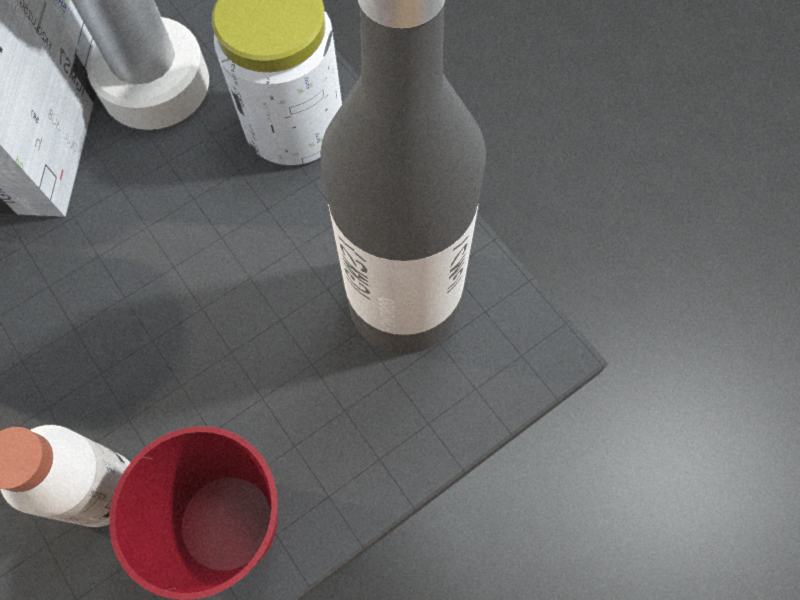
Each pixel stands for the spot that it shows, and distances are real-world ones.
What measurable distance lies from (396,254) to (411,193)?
4.7 centimetres

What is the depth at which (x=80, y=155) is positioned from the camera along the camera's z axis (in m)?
0.561

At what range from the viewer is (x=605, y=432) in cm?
131.6

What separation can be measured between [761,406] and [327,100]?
1123 millimetres

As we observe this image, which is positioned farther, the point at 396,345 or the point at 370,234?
the point at 396,345

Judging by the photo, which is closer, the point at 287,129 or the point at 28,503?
the point at 28,503

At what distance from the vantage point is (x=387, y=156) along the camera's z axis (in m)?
0.304

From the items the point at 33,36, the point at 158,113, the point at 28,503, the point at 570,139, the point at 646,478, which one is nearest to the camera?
the point at 28,503

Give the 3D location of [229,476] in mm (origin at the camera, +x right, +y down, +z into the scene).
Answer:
(-106, 110, 468)

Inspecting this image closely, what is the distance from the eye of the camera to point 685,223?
1.465 m

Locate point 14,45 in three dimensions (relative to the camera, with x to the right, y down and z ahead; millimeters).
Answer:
(-239, -158, 465)

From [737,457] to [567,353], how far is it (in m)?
0.956

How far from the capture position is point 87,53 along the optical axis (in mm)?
564

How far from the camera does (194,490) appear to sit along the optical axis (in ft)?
1.519

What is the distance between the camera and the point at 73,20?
21.23 inches

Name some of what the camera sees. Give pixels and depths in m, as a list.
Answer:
- jar (279, 74): 0.461 m
- cup (193, 513): 0.462 m

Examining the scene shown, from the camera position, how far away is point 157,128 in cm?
56.5

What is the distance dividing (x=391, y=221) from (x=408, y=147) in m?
0.039
